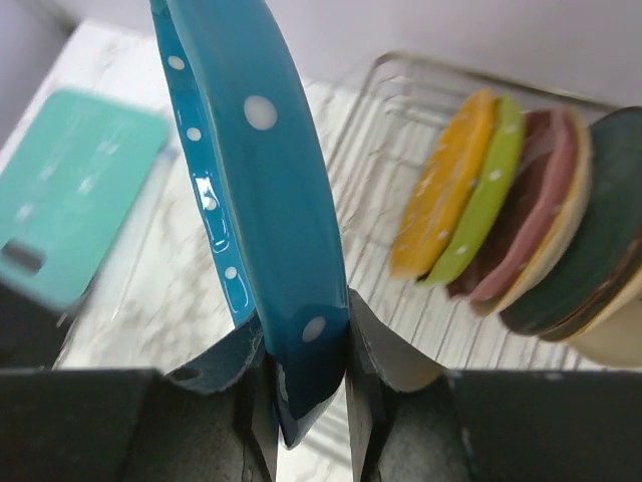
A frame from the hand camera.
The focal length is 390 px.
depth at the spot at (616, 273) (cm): 27
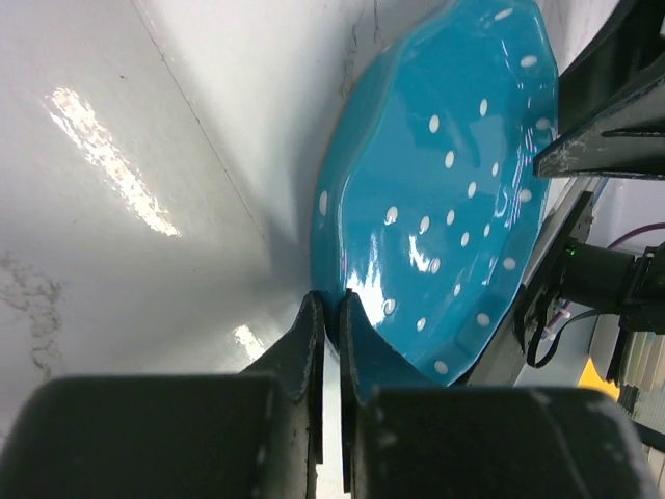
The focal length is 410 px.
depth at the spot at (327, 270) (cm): 14
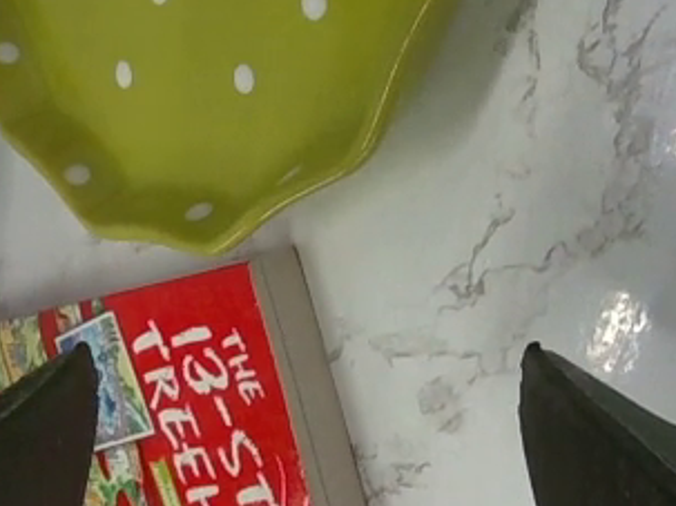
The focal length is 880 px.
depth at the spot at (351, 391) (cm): 22
